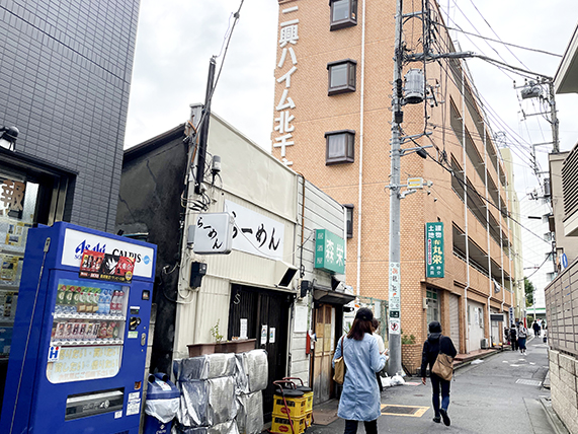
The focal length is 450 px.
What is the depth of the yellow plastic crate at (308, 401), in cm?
818.0
